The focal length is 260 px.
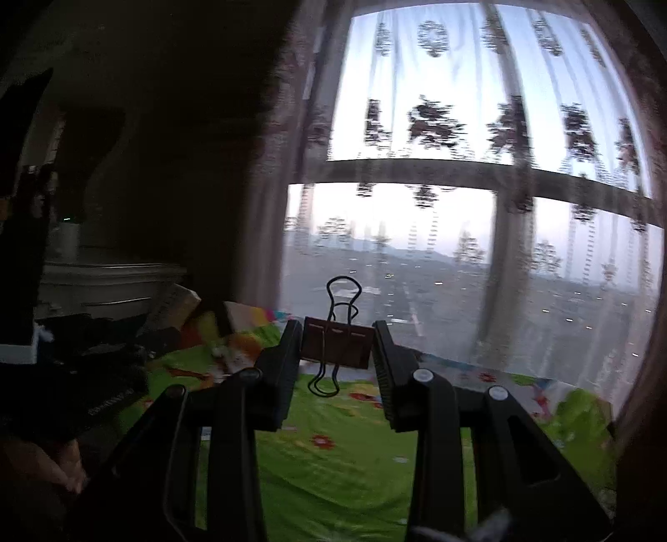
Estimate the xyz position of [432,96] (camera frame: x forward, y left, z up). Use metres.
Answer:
(0.613, -0.286, 0.491)

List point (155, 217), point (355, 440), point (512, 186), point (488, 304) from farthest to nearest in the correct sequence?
point (155, 217) > point (488, 304) > point (512, 186) > point (355, 440)

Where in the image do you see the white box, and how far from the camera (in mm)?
(173,306), 176 mm

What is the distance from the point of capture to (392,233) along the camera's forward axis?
27.77 inches

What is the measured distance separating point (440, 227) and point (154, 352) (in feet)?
2.159

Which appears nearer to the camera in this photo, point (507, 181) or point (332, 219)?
point (507, 181)

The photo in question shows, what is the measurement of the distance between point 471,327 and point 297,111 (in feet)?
2.736

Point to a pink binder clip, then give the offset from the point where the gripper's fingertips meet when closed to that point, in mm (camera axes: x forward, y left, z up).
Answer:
(337, 342), offset (-17, 1, -1)

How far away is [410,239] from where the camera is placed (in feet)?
2.221

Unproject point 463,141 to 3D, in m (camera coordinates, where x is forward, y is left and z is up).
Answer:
(0.573, -0.338, 0.317)

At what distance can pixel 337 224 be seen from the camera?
0.808 m

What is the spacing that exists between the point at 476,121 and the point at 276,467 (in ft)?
2.901

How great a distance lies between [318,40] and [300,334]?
1205 millimetres

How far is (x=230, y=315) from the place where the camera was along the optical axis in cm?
57.5

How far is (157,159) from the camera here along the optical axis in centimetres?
76.1

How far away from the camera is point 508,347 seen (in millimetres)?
532

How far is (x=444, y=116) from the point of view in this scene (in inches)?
23.44

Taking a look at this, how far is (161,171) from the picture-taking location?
748 millimetres

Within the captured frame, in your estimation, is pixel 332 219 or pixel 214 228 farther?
pixel 332 219
